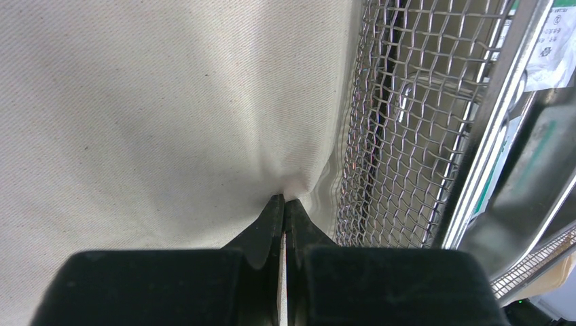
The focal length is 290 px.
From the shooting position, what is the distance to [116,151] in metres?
0.10

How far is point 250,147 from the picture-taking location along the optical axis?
12.2 centimetres

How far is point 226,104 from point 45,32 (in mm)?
53

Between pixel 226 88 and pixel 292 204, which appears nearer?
pixel 226 88

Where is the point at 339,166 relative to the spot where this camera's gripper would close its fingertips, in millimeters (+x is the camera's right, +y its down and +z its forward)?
(29, -17, 2)

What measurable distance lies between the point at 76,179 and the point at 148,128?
0.03m

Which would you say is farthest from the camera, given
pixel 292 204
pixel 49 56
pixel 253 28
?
pixel 292 204

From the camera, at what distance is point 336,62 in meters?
0.12

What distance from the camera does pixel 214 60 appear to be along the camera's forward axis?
9.8 cm

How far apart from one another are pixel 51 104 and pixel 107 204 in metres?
0.04

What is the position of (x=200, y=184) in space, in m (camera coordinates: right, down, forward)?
(-0.036, 0.008, 0.120)

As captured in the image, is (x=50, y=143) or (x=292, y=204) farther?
(x=292, y=204)

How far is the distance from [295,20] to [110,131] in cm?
7.3

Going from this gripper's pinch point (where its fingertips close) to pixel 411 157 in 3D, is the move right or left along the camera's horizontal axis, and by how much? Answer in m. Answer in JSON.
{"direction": "right", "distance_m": 0.053}

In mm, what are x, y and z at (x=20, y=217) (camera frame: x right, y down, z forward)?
(-88, 17, 95)

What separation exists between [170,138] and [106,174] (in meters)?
0.02

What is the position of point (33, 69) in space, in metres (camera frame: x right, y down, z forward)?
(-0.069, -0.026, 0.078)

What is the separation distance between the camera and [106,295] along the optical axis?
0.03 meters

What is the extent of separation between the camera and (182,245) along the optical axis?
0.13 m

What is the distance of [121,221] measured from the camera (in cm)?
11.2

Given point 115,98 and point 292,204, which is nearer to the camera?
point 115,98

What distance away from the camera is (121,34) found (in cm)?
8.3

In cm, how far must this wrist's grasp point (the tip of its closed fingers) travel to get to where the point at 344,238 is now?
4.7

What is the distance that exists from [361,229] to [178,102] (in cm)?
10.9

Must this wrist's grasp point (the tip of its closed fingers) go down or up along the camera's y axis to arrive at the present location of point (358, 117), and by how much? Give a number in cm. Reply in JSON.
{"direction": "up", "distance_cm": 4.0}

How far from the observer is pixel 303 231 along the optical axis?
93 mm

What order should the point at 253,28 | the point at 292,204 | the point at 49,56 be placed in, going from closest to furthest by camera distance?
1. the point at 49,56
2. the point at 253,28
3. the point at 292,204
